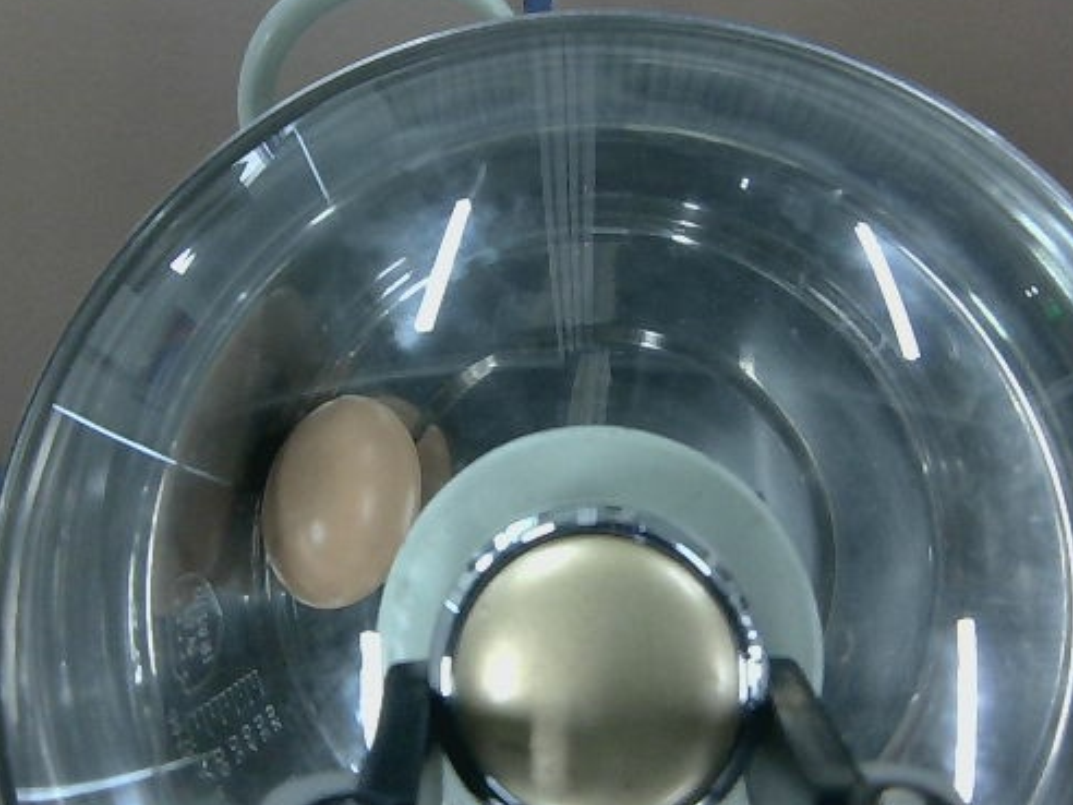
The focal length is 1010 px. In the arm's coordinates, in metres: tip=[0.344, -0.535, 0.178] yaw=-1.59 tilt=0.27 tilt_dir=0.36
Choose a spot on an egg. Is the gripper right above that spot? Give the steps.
Egg: pixel (339, 513)
Going straight down, the gripper lands at: (589, 716)
Gap right in the picture: about -0.069 m
Gap up in the picture: about 0.031 m
Picture right, in the arm's axes = (cos(yaw), sin(yaw)) = (cos(-1.59), sin(-1.59)) = (-0.019, -1.000)
Picture up, in the arm's axes = (-sin(yaw), cos(yaw)) = (1.000, -0.019)
Move = gap right * picture right + gap up * picture up = -0.069 * (-0.019, -1.000) + 0.031 * (1.000, -0.019) = (0.032, 0.068) m
Target = tip + move = (0.344, -0.535) + (0.032, 0.068) = (0.376, -0.467) m
Length of the move = sqrt(0.032^2 + 0.068^2) = 0.075 m
Lined up (within 0.02 m)? 0.075 >= 0.02, so no
